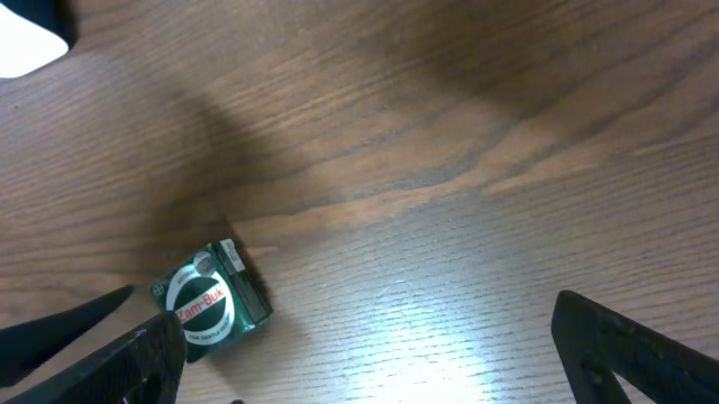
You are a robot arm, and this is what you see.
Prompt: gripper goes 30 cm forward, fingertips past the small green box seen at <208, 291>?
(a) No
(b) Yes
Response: b

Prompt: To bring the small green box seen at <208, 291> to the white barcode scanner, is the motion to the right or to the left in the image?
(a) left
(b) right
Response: a

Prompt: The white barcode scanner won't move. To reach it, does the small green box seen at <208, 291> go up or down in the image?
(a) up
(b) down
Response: a

